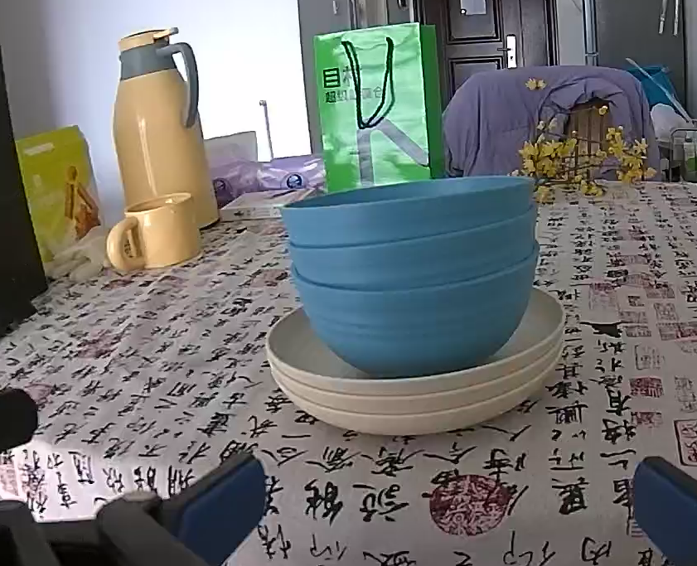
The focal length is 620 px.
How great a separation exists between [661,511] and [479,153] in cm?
147.4

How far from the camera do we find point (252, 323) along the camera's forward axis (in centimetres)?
55.4

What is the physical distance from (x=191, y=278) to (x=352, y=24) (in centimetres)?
352.0

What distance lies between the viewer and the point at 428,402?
0.323 metres

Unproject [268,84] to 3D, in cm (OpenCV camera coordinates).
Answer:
(-45.7, -106.9, 320.8)

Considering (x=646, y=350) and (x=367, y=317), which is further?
(x=646, y=350)

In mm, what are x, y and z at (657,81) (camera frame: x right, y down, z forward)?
(1429, -987, 2558)

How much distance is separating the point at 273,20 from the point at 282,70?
280 mm

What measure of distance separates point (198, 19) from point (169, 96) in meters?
2.703

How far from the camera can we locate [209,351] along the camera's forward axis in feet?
1.674

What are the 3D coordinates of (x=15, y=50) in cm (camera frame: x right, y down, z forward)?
(-242.7, -164.8, 371.1)

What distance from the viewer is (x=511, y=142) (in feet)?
4.836

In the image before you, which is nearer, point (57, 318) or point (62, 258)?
point (57, 318)

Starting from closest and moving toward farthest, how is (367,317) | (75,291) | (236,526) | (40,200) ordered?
(236,526)
(367,317)
(75,291)
(40,200)

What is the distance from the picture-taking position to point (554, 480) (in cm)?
29.4

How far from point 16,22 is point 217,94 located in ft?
6.056

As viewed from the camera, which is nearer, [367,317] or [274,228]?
[367,317]

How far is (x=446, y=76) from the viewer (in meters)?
5.052

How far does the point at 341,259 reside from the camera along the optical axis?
31.2 centimetres

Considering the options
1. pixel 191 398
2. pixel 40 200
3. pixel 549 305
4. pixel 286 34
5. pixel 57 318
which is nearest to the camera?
pixel 549 305

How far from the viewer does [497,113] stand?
1.483m

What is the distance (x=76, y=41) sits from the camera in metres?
3.521

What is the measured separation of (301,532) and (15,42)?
4531 millimetres
